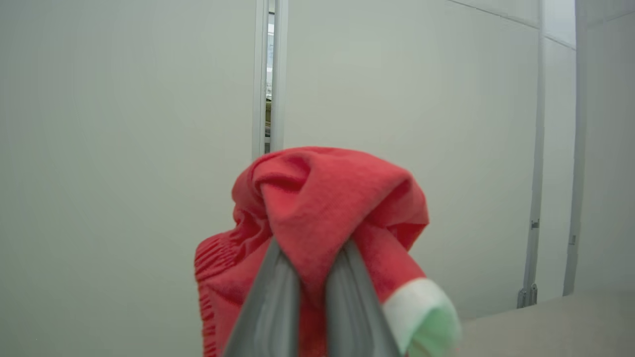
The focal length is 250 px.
**How far does the camera sit from the point at (567, 26)? No need to be exact.**
859 mm

**How far does the camera sit from the point at (70, 248)? No need to be exact.**
500 mm

**How far does the camera sit from the point at (582, 213)? No need to be exact.**
839 mm

**How far does the camera sit from the point at (126, 41)? No need to be exact.**
504 mm

**How far does the camera sit from the point at (163, 118)? No need to be exact.**
541 mm

